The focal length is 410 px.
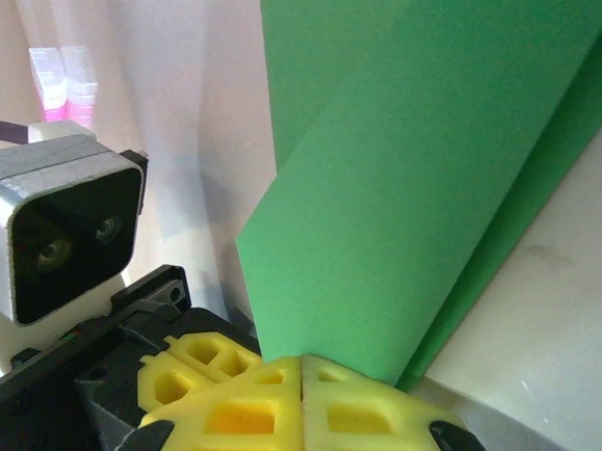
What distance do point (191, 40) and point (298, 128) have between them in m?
0.06

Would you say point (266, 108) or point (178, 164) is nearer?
point (266, 108)

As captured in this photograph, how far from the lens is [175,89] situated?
6.23 inches

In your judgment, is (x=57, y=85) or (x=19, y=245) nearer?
(x=19, y=245)

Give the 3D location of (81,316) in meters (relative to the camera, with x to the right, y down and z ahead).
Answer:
(-0.080, 0.033, 0.147)

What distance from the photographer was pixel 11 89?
23.53 inches

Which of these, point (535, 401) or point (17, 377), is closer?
point (535, 401)

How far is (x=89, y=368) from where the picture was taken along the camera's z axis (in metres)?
0.12

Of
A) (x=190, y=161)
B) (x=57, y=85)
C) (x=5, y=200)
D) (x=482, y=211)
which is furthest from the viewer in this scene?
(x=57, y=85)

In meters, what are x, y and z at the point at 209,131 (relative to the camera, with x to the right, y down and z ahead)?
(-0.032, -0.033, 0.143)

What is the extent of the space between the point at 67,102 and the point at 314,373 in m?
0.43

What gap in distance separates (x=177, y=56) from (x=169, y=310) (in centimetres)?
9.2

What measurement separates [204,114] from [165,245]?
0.401 feet

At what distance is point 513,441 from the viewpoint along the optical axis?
0.07 m

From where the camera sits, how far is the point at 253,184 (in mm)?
126

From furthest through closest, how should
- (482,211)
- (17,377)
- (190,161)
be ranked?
(190,161), (17,377), (482,211)

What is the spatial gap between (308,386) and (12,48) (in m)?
0.73

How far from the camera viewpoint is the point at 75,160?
0.11 meters

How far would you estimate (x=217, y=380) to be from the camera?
0.410 feet

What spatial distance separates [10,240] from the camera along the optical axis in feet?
0.30

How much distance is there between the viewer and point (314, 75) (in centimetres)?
8.8

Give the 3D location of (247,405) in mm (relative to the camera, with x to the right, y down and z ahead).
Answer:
(-9, 32, 71)

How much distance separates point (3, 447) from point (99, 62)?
22.1cm
